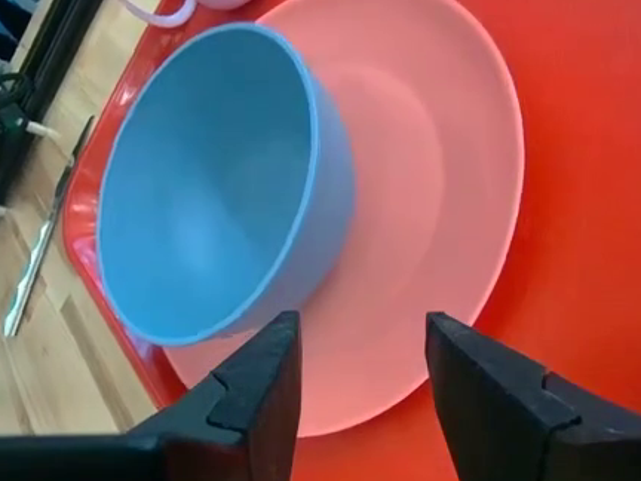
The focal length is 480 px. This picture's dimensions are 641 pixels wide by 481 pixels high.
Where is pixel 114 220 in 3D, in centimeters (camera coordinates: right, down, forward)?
(-11.2, -1.1, 26.3)

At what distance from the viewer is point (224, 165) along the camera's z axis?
28.5 cm

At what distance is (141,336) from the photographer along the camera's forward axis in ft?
0.69

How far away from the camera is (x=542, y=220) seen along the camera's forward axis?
0.659ft

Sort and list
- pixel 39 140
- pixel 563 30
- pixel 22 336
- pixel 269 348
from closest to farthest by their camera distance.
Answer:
pixel 269 348
pixel 563 30
pixel 22 336
pixel 39 140

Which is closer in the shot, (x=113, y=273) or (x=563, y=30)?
(x=563, y=30)

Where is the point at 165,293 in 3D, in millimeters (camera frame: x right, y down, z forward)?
(-80, 27, 249)

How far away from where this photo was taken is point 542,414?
6.1 centimetres

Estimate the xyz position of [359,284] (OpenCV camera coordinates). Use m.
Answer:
(0.019, 0.022, 0.236)

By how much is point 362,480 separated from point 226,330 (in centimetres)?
9.9

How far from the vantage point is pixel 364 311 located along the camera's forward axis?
233 mm

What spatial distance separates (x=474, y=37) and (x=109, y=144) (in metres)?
0.32

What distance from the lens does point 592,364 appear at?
178 mm

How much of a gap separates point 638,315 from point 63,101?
1.846 feet

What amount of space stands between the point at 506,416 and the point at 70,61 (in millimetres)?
603

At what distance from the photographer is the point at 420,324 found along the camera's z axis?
0.693 ft

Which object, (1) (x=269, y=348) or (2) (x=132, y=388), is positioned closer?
(1) (x=269, y=348)

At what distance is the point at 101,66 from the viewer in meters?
0.49

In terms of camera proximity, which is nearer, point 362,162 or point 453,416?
point 453,416

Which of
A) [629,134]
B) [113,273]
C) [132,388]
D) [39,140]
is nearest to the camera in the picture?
[629,134]

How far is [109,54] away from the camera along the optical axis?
0.49m

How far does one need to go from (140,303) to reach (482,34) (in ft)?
0.67

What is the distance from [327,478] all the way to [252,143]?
182 millimetres
